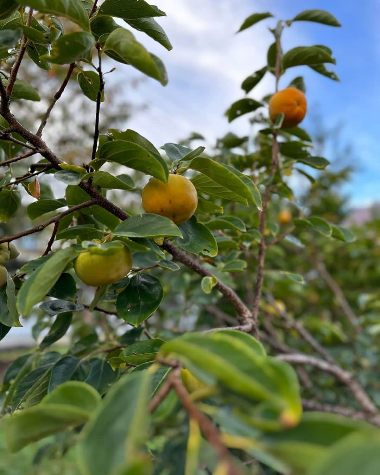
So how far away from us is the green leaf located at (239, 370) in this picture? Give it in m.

0.431 meters.

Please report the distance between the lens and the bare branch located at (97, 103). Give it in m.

0.670 meters.

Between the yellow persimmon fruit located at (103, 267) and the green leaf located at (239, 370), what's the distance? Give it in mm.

272 millimeters.

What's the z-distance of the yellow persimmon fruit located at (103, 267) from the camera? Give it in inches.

25.9 inches.

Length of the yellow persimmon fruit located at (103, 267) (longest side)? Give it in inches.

2.6 inches.

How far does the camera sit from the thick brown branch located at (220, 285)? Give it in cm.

85.7 centimeters.

